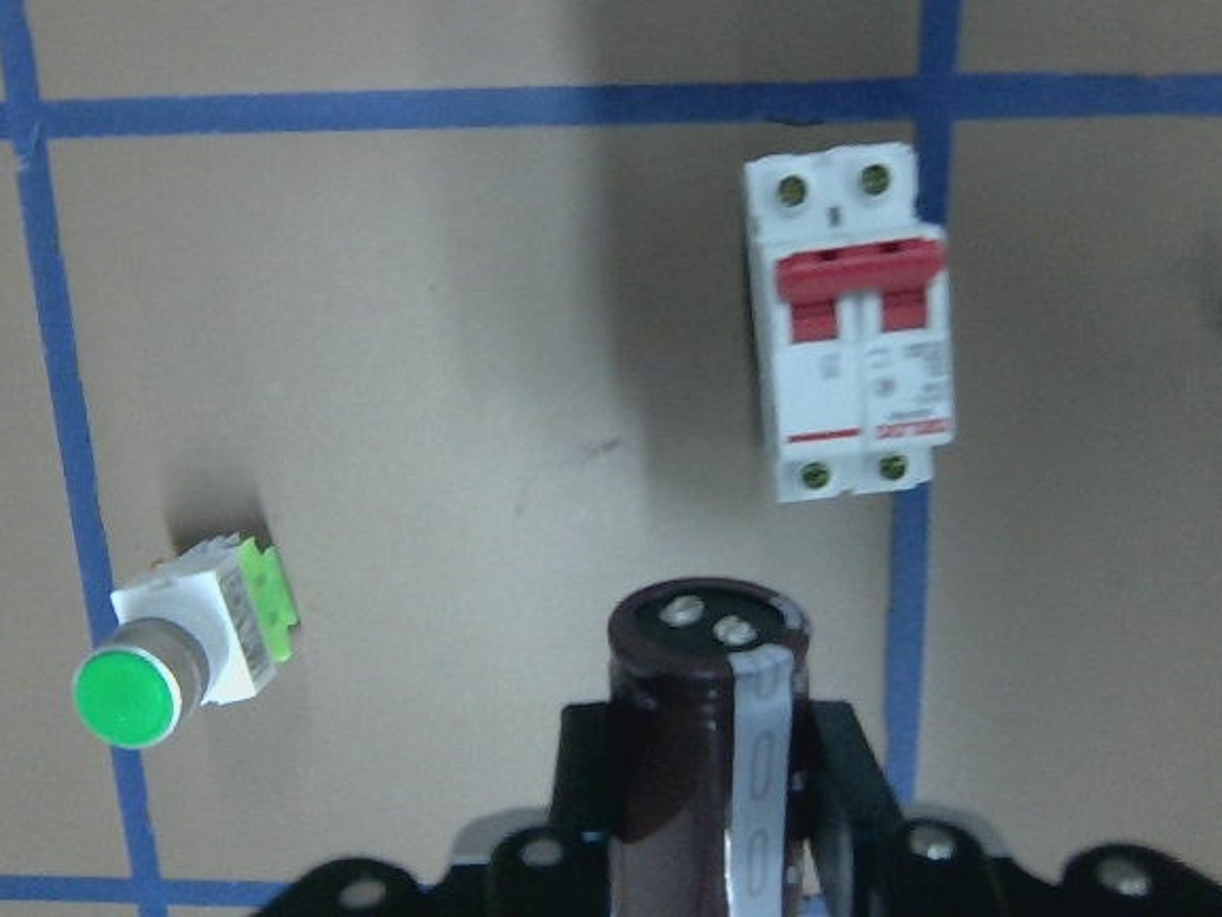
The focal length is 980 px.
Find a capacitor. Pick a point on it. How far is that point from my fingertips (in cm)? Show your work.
Where the fingertips would meet: at (704, 764), depth ≈ 16.0 cm
Capacitor: at (710, 706), depth ≈ 13.4 cm
Ahead = object depth − fingertip depth = 13.4 − 16.0 = -2.6 cm
Right of the fingertips ≈ -0.1 cm
Down from the fingertips ≈ -1.8 cm
Total distance = √(ahead² + right² + down²) = √((-2.6)² + (-0.1)² + (-1.8)²) = 3.2 cm
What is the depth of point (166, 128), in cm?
25.4
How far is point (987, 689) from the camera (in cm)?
27.9
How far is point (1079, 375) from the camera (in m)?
0.26
